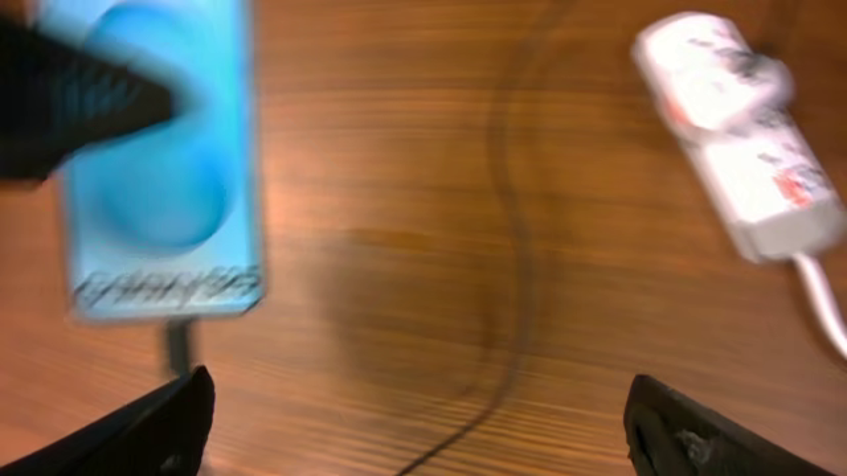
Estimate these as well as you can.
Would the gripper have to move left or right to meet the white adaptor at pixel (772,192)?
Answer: For alignment with the white adaptor at pixel (772,192), the direction of travel is right.
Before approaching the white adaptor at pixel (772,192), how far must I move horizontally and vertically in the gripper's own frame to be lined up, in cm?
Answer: To center the white adaptor at pixel (772,192) on the tool axis, the gripper moves 26.1 cm to the right and 3.0 cm down.
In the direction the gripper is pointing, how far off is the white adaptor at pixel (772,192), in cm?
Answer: The white adaptor at pixel (772,192) lies ahead of the gripper tips, along the gripper axis, by 23.1 cm.
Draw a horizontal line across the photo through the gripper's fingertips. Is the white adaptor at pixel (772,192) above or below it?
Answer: The white adaptor at pixel (772,192) appears above the gripper's fingertips in the photo.
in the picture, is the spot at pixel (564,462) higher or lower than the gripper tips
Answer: The spot at pixel (564,462) is lower in the picture.
